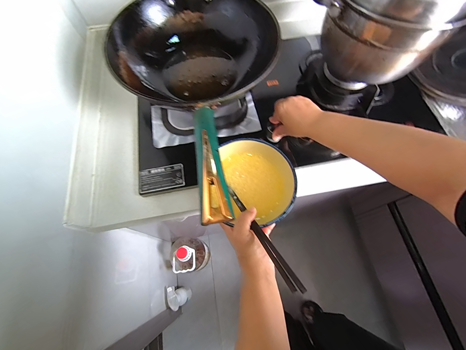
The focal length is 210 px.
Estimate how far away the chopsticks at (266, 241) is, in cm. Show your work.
Opposite edges: (228, 188), (303, 293)
Real span ≈ 20.9 cm
Apparent span = √((303 − 228)² + (293 − 188)²) = 129 px
Depth = focal length × real span ÷ apparent span = 210 × 20.9 ÷ 129 = 34.0 cm
